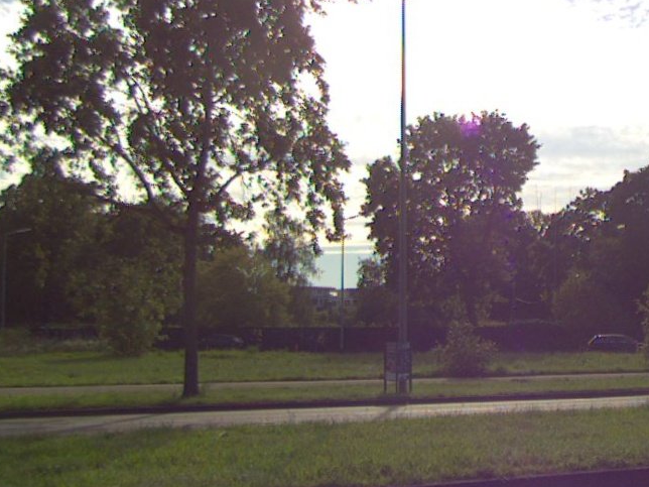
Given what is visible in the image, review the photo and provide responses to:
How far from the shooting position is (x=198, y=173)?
22528 mm

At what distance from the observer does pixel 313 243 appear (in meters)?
23.9

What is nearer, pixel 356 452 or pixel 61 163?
pixel 356 452

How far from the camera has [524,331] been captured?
75.7 metres

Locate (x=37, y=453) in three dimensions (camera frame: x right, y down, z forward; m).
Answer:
(-2.29, 1.66, 8.64)

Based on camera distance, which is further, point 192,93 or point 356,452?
point 192,93

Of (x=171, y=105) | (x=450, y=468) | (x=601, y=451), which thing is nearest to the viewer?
(x=450, y=468)

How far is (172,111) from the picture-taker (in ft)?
77.3

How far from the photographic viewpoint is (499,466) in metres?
7.95

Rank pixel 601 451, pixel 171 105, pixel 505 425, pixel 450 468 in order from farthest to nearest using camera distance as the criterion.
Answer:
1. pixel 171 105
2. pixel 505 425
3. pixel 601 451
4. pixel 450 468

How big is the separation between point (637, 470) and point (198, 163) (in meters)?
15.6

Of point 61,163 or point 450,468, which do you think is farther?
point 61,163

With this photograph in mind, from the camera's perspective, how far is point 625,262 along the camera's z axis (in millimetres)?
75703

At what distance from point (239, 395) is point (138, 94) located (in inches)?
255

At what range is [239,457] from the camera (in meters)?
8.43

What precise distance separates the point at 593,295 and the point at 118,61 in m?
61.1

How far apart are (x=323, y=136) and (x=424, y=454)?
1487 centimetres

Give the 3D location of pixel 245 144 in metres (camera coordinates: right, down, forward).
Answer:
(-1.79, -2.24, 24.64)

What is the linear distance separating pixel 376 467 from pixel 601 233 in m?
72.5

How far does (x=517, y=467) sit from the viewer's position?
26.3 feet

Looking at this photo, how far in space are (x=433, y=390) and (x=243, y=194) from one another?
616cm

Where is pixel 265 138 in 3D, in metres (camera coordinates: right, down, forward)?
(-1.20, -2.17, 22.37)

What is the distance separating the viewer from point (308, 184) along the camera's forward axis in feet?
77.6
